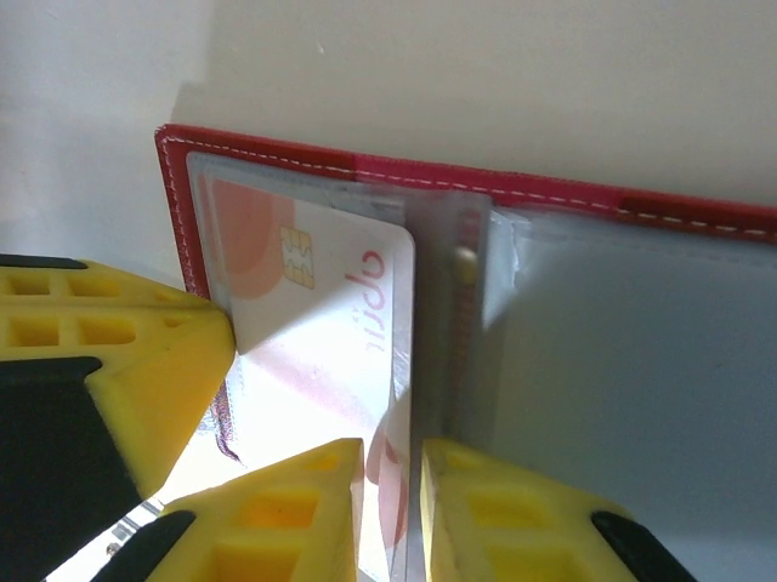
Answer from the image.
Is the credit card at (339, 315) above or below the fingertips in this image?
Above
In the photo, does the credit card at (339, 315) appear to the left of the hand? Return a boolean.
True
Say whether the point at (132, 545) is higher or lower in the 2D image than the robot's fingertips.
Lower
